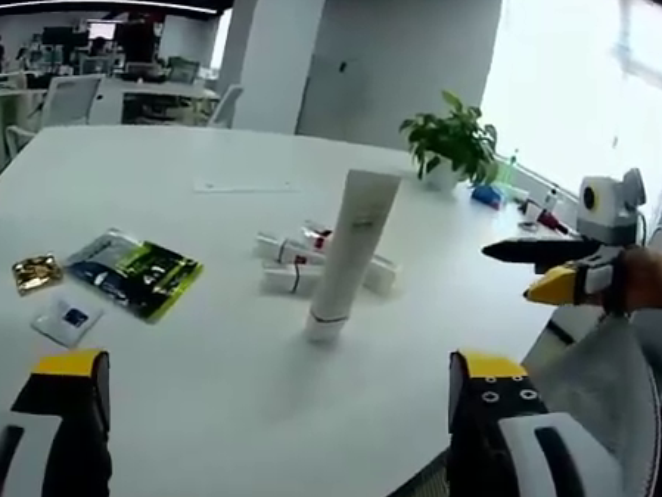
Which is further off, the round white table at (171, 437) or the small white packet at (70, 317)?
the small white packet

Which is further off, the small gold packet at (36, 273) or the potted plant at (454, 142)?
the potted plant

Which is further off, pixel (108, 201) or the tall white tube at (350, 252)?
pixel (108, 201)

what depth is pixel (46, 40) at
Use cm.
about 273.5 cm

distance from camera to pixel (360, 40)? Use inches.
about 122.2 in

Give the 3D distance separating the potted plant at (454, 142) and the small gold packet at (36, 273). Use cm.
about 113.8 cm

